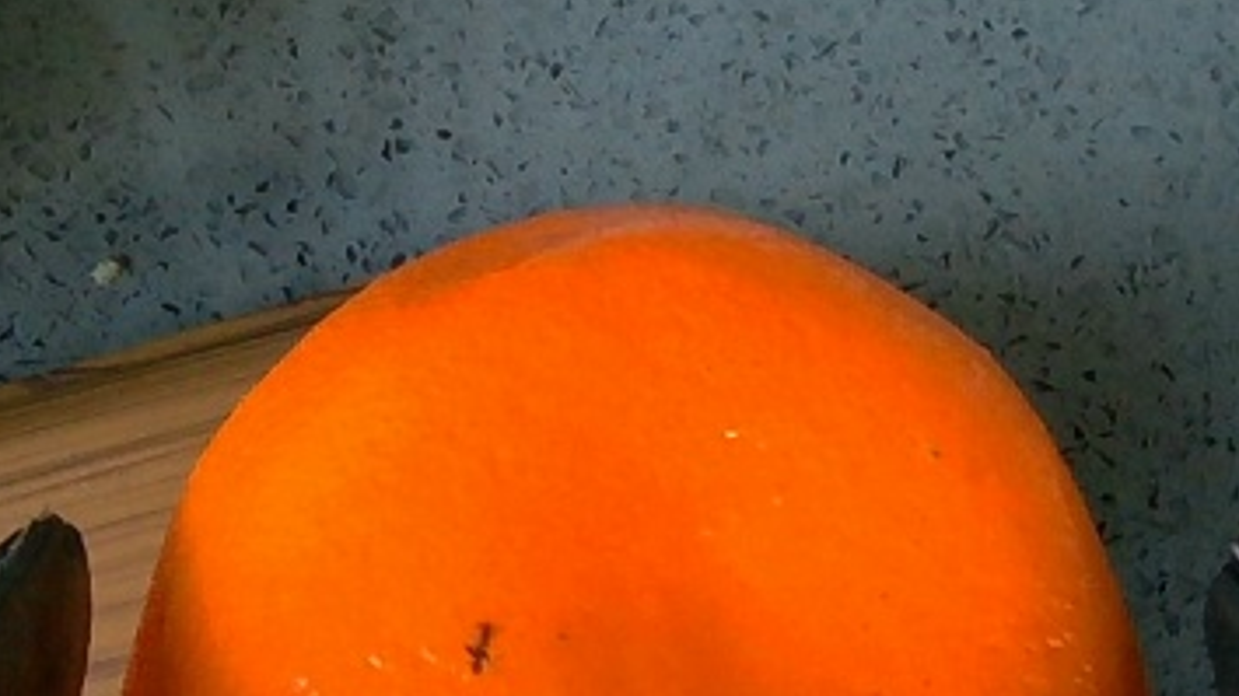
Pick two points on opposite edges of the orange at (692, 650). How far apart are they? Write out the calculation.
Actual size ≈ 6.3 cm
Opposite edges: (134, 650), (1139, 650)
Size in pixels = 1139 - 134 = 1005 px
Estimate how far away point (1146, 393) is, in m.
0.166
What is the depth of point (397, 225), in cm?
16.3
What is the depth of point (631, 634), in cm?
7.8
